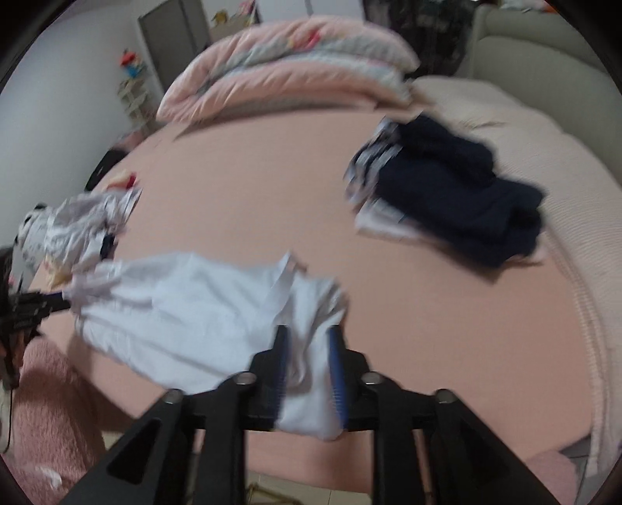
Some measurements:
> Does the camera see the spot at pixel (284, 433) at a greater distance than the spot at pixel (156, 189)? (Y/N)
N
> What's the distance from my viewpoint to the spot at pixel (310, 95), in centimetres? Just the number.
57.6
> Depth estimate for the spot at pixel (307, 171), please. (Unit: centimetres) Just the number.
39.7
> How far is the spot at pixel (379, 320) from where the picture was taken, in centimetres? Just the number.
21.7
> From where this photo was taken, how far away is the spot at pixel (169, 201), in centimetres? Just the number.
44.6
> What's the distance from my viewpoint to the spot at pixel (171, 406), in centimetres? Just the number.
6.2
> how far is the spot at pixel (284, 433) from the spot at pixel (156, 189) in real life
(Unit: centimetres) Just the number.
61.7
